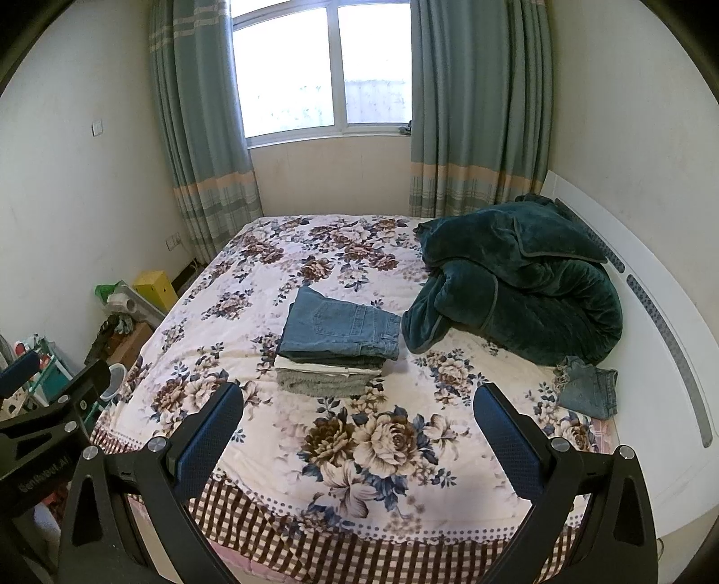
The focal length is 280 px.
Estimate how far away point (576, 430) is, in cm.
67.0
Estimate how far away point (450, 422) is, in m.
0.792
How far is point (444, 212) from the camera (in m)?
1.810
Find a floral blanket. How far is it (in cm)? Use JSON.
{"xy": [385, 483], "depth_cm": 66.4}
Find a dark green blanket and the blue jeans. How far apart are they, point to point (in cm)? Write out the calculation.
Dark green blanket: at (520, 276), depth ≈ 86.9 cm
Blue jeans: at (330, 331), depth ≈ 81.6 cm
Difference in the image plane ≈ 68.6 cm
Depth difference = 86.9 - 81.6 = 5.3 cm
Distance = sqrt(difference in the image plane^2 + depth difference^2) = sqrt(68.6^2 + 5.3^2) = 68.8 cm
